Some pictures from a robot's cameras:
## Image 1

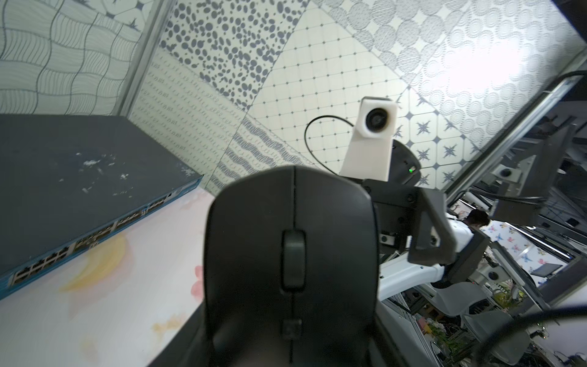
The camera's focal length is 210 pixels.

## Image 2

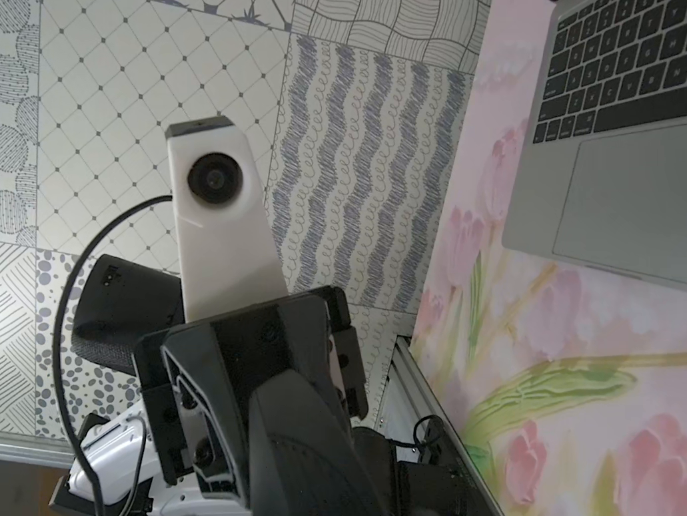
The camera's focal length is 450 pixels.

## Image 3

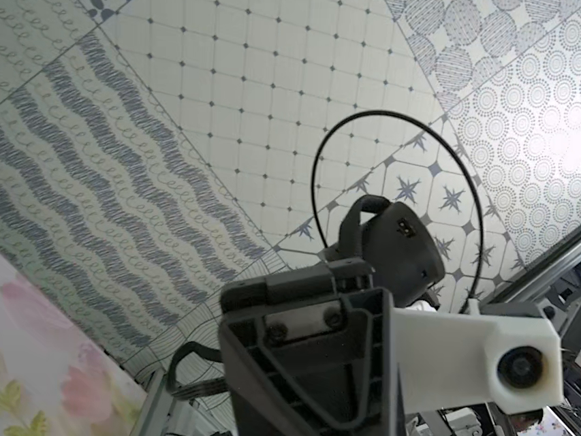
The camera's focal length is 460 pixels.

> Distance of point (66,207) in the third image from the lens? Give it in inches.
Roughly 29.5 inches from the viewpoint.
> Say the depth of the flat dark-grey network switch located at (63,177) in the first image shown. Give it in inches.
It's about 14.2 inches away.
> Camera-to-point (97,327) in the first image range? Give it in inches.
10.9 inches or so.
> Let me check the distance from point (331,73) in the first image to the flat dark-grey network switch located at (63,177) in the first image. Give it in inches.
25.7 inches
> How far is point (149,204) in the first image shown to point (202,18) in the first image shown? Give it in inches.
Approximately 20.7 inches.
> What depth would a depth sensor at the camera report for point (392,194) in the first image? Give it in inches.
7.8 inches from the camera.
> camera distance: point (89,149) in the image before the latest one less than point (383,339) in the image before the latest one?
Yes
